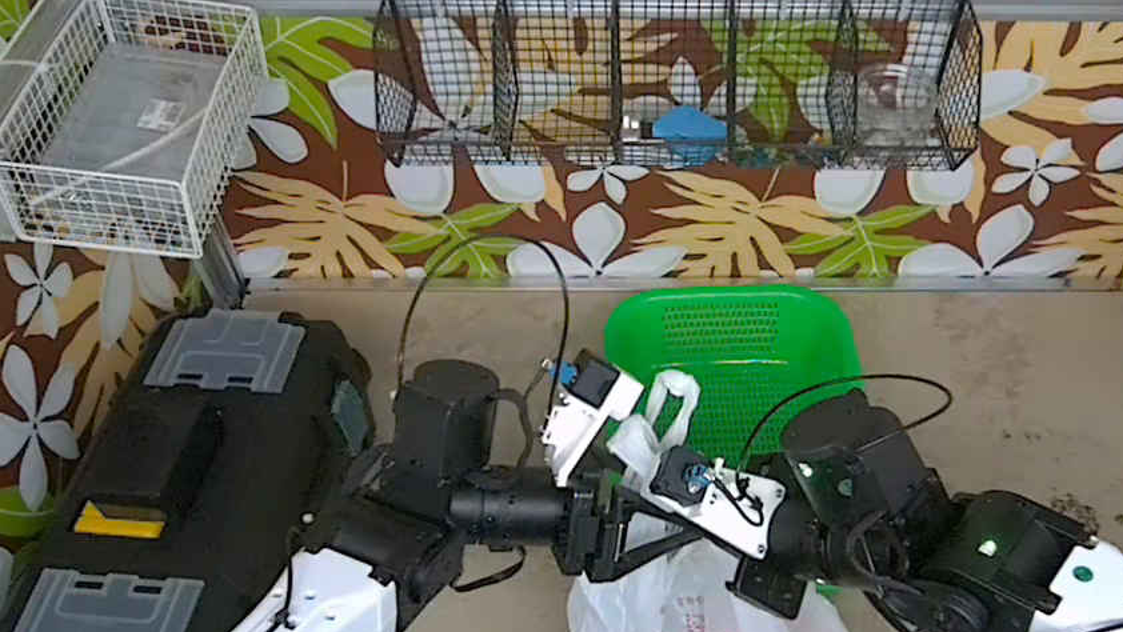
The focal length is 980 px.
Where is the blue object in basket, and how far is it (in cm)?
(691, 132), 96.8 cm
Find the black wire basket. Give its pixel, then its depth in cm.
(584, 59), 100.1 cm
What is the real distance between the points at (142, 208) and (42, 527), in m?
0.311
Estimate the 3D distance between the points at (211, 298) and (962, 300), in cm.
95.3
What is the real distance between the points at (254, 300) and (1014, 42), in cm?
93.7
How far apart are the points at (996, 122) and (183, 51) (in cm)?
85.5
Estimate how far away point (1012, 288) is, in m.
1.263
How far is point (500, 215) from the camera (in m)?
1.189
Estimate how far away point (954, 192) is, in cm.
116.7
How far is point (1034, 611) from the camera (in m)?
0.502
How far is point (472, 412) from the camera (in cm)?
62.7
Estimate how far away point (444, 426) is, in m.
0.604
